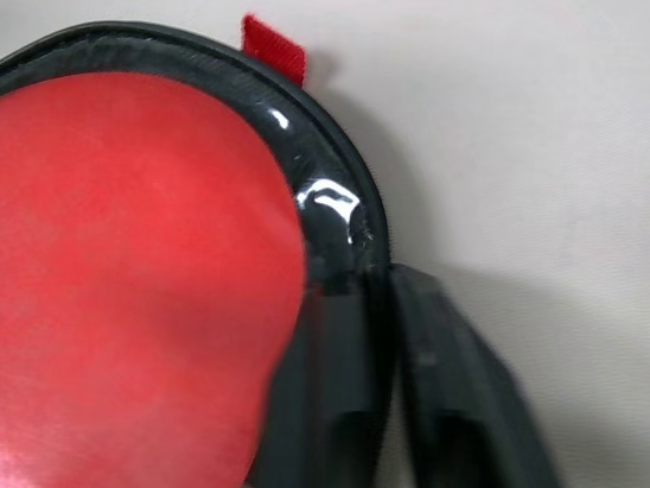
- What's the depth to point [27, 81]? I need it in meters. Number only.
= 0.149
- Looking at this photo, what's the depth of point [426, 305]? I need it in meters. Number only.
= 0.079
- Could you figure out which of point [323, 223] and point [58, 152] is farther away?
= point [58, 152]
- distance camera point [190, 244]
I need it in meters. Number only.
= 0.118
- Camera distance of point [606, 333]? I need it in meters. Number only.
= 0.103
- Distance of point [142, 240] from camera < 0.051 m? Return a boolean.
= false
